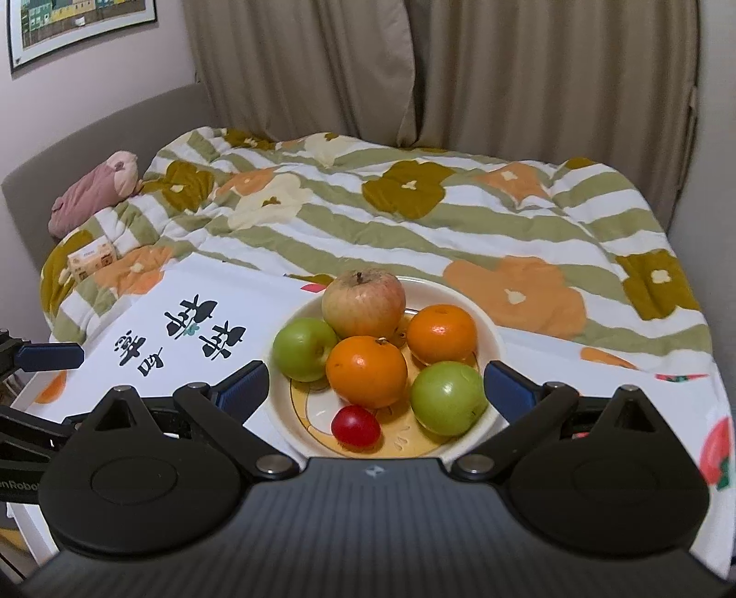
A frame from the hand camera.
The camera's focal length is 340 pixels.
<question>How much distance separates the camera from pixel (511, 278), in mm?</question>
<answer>The distance from the camera to pixel (511, 278) is 634 millimetres.</answer>
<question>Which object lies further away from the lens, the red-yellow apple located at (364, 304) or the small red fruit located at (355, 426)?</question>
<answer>Depth comparison of the red-yellow apple located at (364, 304) and the small red fruit located at (355, 426): the farther is the red-yellow apple.</answer>
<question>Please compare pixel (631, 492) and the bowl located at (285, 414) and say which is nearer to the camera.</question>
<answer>Comparing how far pixel (631, 492) and the bowl located at (285, 414) are from the camera, the nearer is pixel (631, 492).</answer>
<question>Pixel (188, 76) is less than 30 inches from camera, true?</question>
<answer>no</answer>
